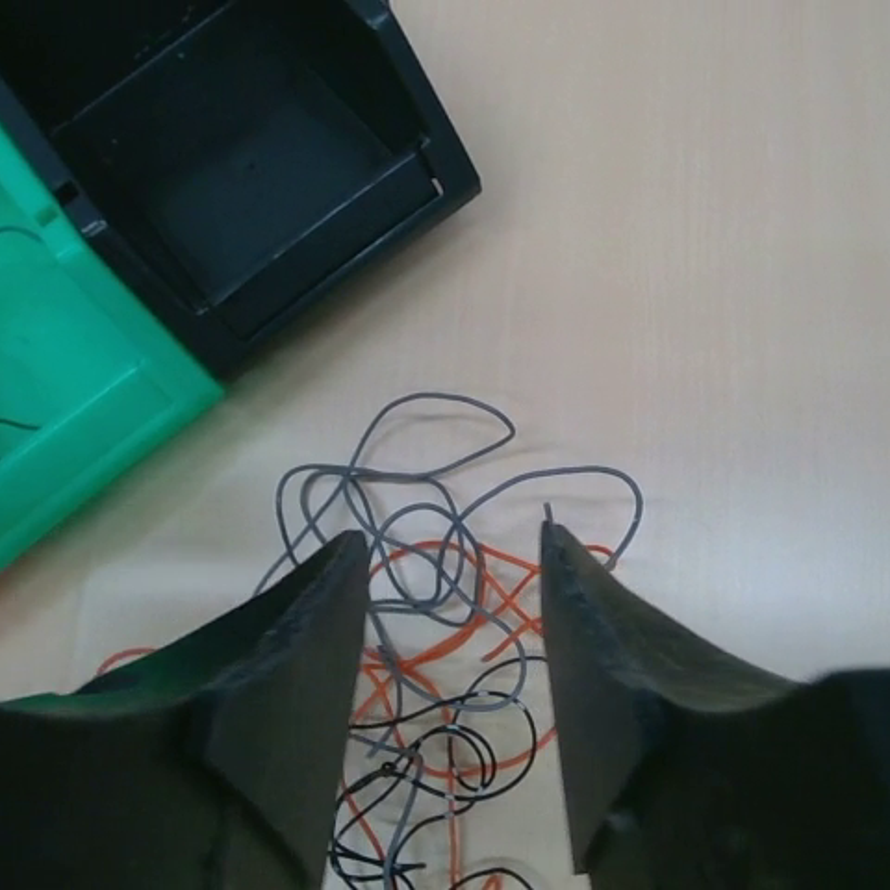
- How far should the hand move laterally to line up with the green bin near [32, 379]?
A) 178mm to the right
B) 178mm to the left
- B
- Robot self-check: advance 90mm in gripper direction; still short of the black bin near [241, 149]?
A) No
B) Yes
- B
- Lateral shift needed to align the end effector with the black bin near [241, 149]?
A) 96mm to the right
B) 96mm to the left
- B
